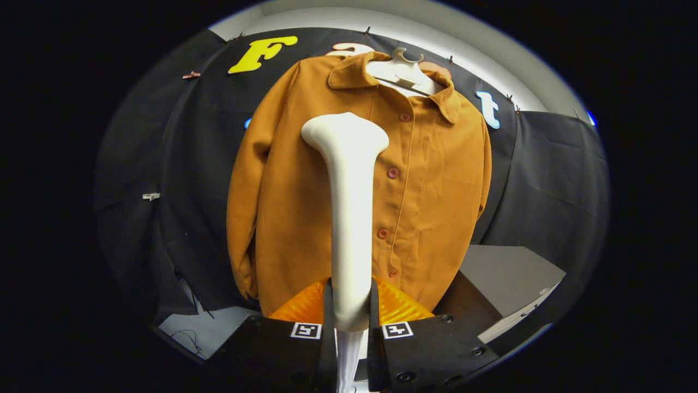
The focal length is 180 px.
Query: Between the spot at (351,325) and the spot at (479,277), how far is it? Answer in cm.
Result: ~29.4 centimetres
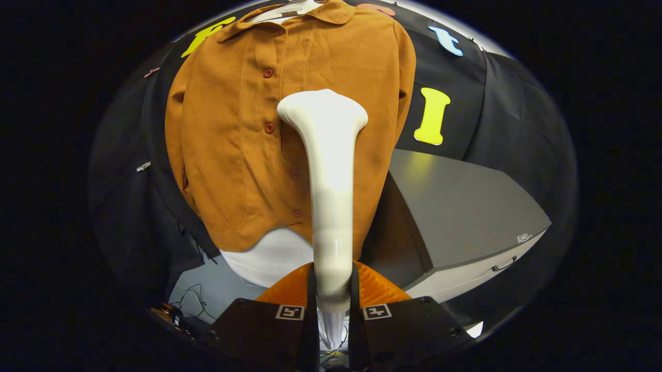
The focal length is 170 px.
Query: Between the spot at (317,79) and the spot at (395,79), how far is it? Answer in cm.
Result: ~10.7 centimetres
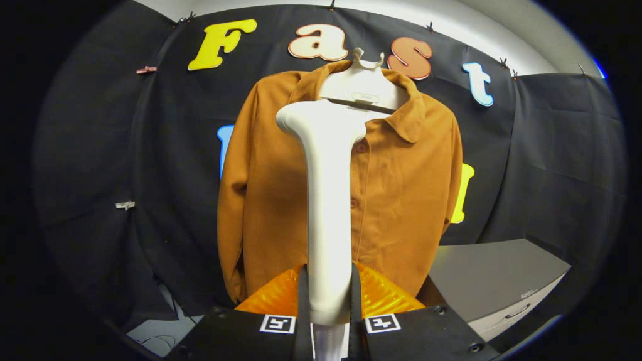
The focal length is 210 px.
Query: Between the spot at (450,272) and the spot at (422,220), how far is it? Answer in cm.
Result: ~18.5 centimetres
